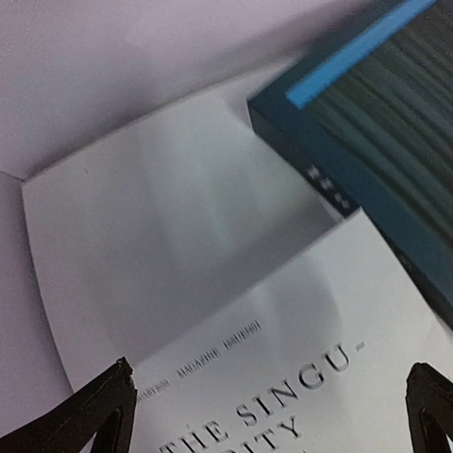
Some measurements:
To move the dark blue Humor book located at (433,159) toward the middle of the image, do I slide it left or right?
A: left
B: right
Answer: A: left
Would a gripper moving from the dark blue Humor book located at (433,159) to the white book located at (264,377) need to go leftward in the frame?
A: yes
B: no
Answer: A: yes
